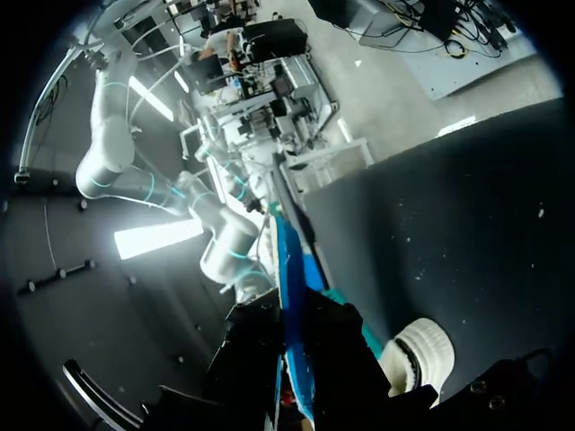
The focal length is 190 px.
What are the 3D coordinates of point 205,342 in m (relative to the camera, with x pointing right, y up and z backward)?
(-1.803, -2.521, -3.024)

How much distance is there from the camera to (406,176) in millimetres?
127

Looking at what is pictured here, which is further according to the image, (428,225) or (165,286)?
(165,286)

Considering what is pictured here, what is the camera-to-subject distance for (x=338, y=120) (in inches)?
62.65

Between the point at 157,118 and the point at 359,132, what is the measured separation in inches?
178.08

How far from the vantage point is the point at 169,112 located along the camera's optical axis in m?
2.899

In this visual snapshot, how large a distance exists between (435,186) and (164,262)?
3.779 metres

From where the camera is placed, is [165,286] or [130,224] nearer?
[130,224]

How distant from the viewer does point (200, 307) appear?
350.1 cm

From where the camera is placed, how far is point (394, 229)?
0.172 metres

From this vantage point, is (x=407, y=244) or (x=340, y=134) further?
(x=340, y=134)

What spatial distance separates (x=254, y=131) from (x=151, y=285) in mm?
3361

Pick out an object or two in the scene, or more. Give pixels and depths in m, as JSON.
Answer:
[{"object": "insole", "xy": [289, 287], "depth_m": 0.090}]

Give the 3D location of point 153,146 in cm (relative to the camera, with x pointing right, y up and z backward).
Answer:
(-297.9, 157.8, -302.2)

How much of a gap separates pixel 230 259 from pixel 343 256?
265mm

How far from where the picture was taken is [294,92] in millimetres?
1484

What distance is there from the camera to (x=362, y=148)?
1361 millimetres

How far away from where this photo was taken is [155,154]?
3111 mm
